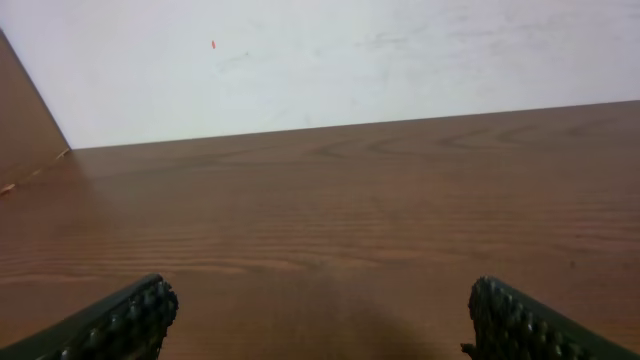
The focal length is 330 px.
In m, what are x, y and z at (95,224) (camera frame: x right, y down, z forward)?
(-0.297, 0.058, 0.421)

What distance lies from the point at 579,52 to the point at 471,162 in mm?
298

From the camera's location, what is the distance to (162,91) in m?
0.586

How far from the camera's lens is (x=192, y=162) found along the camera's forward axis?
1.789 feet

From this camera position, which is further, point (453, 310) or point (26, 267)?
point (26, 267)

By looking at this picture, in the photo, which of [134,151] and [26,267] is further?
[134,151]

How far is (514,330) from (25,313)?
414mm

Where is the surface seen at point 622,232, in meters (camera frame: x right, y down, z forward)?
(0.295, 0.051, 0.316)

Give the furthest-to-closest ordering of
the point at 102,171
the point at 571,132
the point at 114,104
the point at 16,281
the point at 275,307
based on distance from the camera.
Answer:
the point at 114,104, the point at 102,171, the point at 571,132, the point at 16,281, the point at 275,307

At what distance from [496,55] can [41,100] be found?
0.818 meters

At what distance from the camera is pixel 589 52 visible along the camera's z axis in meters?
0.532

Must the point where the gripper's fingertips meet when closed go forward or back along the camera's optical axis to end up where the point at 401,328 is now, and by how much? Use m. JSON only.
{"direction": "forward", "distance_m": 0.162}

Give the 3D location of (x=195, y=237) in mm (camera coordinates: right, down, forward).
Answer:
(-148, 67, 378)

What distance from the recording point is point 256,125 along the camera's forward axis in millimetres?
615

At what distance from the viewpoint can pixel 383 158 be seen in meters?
0.487

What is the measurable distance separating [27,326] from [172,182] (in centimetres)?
24.3

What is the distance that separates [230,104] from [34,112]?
0.355 meters

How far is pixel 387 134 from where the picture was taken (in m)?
0.556

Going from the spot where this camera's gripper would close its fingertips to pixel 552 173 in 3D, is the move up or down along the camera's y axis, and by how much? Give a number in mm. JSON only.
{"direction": "up", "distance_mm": 43}

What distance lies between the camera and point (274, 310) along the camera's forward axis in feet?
0.930

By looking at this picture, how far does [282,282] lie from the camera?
0.308 m

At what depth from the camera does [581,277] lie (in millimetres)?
278

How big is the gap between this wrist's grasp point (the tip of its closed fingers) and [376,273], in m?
0.224

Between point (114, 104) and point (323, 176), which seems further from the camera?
point (114, 104)

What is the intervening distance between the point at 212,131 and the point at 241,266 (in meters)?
0.368

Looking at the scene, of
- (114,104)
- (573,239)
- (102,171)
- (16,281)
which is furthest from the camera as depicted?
(114,104)

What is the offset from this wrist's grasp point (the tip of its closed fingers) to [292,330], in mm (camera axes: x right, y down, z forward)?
(-24, 89, 171)
